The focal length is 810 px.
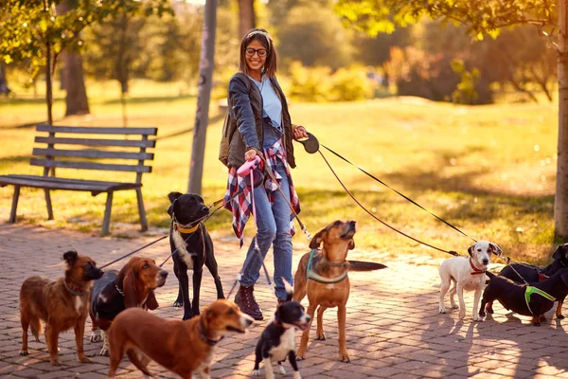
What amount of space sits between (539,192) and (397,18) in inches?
256

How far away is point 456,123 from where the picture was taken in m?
28.6

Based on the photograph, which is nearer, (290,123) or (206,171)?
(290,123)

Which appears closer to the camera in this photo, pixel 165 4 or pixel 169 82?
pixel 165 4

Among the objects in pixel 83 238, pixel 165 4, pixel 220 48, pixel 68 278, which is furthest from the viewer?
pixel 220 48

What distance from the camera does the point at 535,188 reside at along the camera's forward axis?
58.1 feet

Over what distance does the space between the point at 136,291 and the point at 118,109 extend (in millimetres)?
36157

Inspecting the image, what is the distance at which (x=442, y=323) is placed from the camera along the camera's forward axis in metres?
7.08

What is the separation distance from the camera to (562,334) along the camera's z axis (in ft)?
22.1

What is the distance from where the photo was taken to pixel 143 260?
5766 mm

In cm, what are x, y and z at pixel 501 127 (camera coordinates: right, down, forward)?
(734, -210, 2727)

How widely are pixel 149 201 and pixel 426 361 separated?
371 inches

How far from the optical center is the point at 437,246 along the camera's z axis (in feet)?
34.2

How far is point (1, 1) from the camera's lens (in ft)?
44.3

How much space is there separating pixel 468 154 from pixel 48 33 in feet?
43.8

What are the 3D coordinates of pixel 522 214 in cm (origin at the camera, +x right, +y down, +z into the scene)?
(390, 41, 1321)

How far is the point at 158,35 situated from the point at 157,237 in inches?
1634

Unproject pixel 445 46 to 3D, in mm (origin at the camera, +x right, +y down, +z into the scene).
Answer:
(10191, -8995, 50938)

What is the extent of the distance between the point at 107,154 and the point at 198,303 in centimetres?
650

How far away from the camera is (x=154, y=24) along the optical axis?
155 ft

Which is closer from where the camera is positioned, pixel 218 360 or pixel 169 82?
pixel 218 360

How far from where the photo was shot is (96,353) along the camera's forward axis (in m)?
6.00

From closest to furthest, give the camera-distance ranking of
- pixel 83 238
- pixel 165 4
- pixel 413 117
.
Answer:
pixel 83 238, pixel 165 4, pixel 413 117
